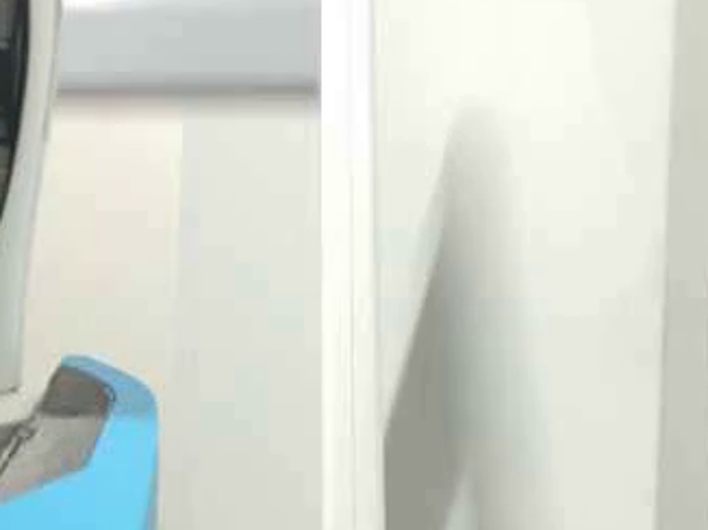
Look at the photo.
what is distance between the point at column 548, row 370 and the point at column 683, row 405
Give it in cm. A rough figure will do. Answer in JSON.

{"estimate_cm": 5}

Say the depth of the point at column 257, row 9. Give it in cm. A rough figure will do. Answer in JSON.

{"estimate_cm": 36}

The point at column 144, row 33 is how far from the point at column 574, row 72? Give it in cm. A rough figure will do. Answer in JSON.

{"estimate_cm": 16}

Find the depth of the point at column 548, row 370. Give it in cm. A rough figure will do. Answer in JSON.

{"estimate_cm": 37}

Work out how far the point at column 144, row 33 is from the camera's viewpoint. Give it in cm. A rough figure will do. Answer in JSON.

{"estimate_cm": 36}

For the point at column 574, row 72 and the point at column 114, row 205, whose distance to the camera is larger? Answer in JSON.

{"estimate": "point at column 114, row 205"}

